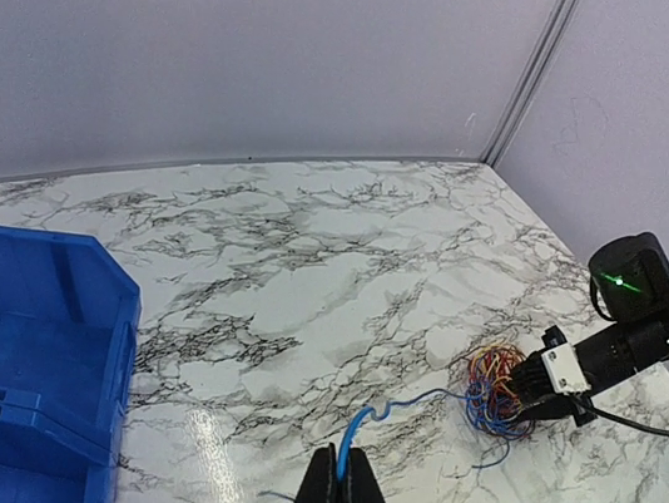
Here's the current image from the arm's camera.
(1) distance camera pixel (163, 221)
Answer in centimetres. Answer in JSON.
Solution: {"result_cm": 49.2}
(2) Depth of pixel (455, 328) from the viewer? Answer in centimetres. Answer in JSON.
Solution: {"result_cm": 48.9}
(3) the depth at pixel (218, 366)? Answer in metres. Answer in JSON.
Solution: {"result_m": 0.377}
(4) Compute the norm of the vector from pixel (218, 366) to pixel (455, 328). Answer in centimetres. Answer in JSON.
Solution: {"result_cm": 27.8}
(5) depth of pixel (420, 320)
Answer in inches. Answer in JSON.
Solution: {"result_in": 19.1}
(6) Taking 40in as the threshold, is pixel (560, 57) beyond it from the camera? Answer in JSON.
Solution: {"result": false}
